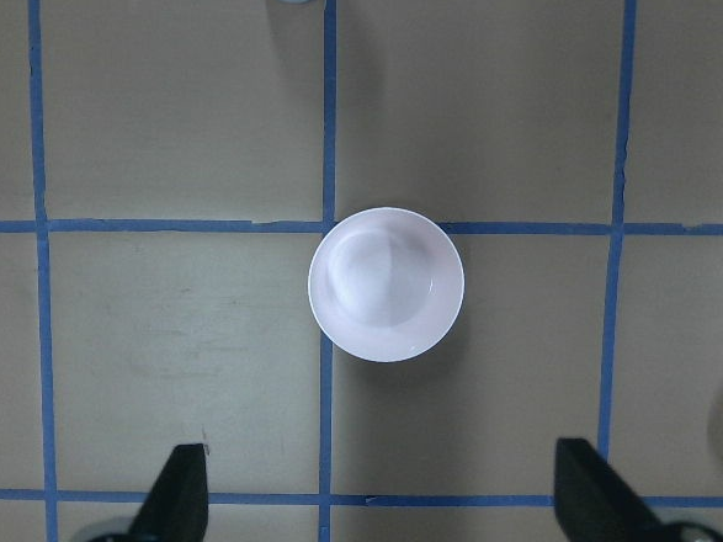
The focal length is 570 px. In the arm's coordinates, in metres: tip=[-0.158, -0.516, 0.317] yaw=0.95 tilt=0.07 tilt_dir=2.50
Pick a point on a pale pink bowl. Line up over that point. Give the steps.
Pale pink bowl: at (386, 283)
Going straight down, the gripper lands at: (350, 300)
Gap right in the picture ≈ 0.030 m
Gap up in the picture ≈ 0.013 m
Picture right, in the arm's axes = (cos(yaw), sin(yaw)) = (cos(0.95), sin(0.95)) = (0.582, 0.813)
Picture up, in the arm's axes = (-sin(yaw), cos(yaw)) = (-0.813, 0.582)
Move = gap right × picture right + gap up × picture up = 0.030 × (0.582, 0.813) + 0.013 × (-0.813, 0.582) = (0.007, 0.032) m
Target = tip + move = (-0.158, -0.516) + (0.007, 0.032) = (-0.151, -0.484) m
Distance to move = √(0.007² + 0.032²) = 0.033 m
Lined up already (within 0.02 m)? 0.033 ≥ 0.02, so no
